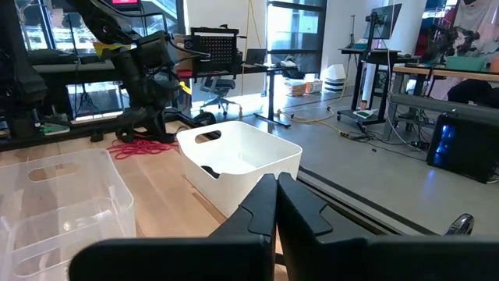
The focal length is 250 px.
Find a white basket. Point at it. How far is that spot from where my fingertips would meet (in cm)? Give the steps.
Where the fingertips would meet: pixel (279, 185), depth ≈ 10.9 cm
White basket: pixel (248, 154), depth ≈ 51.1 cm
Ahead = object depth - fingertip depth = 51.1 - 10.9 = 40.2 cm
Right of the fingertips ≈ -2.3 cm
Down from the fingertips ≈ 0.7 cm
Straight-line distance = √(ahead² + right² + down²) = √(40.2² + (-2.3)² + 0.7²) = 40.3 cm
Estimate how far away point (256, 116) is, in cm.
384.5
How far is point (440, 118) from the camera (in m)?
2.364
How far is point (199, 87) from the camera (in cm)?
407.0
